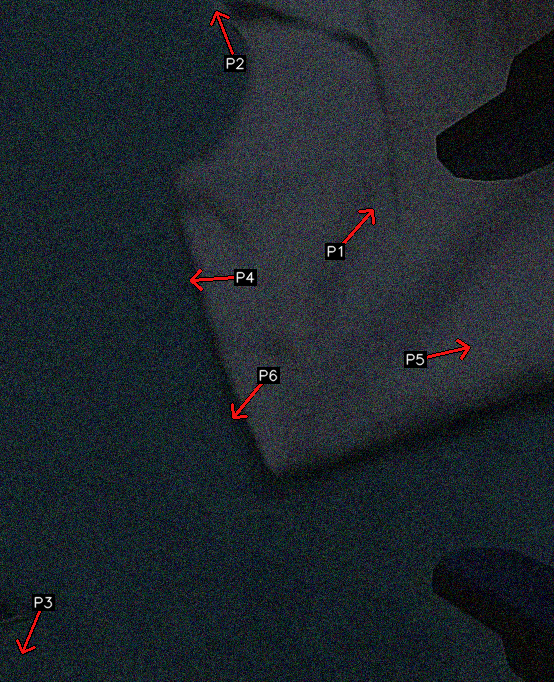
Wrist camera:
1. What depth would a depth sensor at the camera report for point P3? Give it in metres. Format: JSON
{"result_m": 0.195}
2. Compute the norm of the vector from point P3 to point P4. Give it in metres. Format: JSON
{"result_m": 0.157}
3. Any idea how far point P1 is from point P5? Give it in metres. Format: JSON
{"result_m": 0.073}
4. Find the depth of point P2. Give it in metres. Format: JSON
{"result_m": 0.355}
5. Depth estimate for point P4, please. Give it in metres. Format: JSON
{"result_m": 0.261}
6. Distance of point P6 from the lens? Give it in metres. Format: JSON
{"result_m": 0.230}
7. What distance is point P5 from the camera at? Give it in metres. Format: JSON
{"result_m": 0.227}
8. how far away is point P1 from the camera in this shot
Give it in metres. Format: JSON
{"result_m": 0.264}
